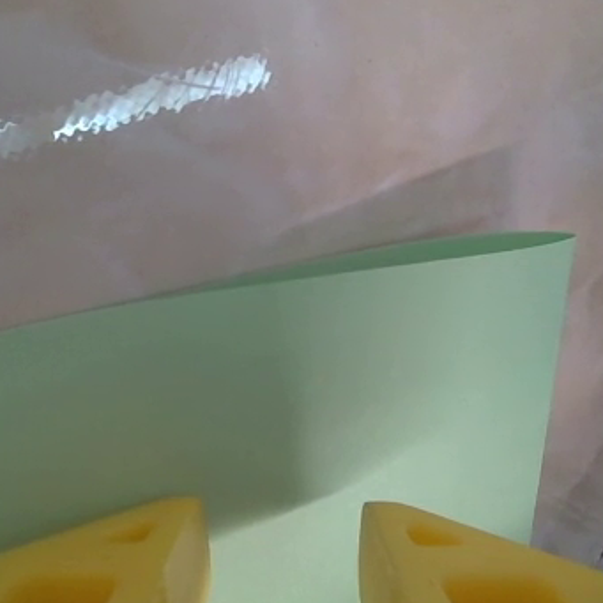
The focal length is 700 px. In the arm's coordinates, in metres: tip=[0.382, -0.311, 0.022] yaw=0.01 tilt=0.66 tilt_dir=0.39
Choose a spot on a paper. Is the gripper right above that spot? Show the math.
Paper: pixel (289, 396)
Spot straight below the gripper: (266, 520)
Error right in the picture: about 0.003 m
Error up in the picture: about 0.018 m
Picture right, in the arm's axes = (cos(yaw), sin(yaw)) = (cos(0.01), sin(0.01)) = (1.000, 0.010)
Picture up, in the arm's axes = (-sin(yaw), cos(yaw)) = (-0.010, 1.000)
Move = error right * picture right + error up * picture up = 0.003 * (1.000, 0.010) + 0.018 * (-0.010, 1.000) = (0.003, 0.018) m
New position = tip + move = (0.382, -0.311) + (0.003, 0.018) = (0.385, -0.293) m
Length of the move = sqrt(0.003^2 + 0.018^2) = 0.018 m
Lined up (within 0.02 m)? 0.018 < 0.02, so yes
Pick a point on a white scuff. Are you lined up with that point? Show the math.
White scuff: pixel (241, 76)
Spot straight below the gripper: (266, 520)
Error right in the picture: about -0.002 m
Error up in the picture: about 0.059 m
Picture right, in the arm's axes = (cos(yaw), sin(yaw)) = (cos(0.01), sin(0.01)) = (1.000, 0.010)
Picture up, in the arm's axes = (-sin(yaw), cos(yaw)) = (-0.010, 1.000)
Move = error right * picture right + error up * picture up = -0.002 * (1.000, 0.010) + 0.059 * (-0.010, 1.000) = (-0.003, 0.059) m
New position = tip + move = (0.382, -0.311) + (-0.003, 0.059) = (0.379, -0.252) m
Length of the move = sqrt((-0.003)^2 + 0.059^2) = 0.059 m
Lined up (within 0.02 m)? 0.059 >= 0.02, so no
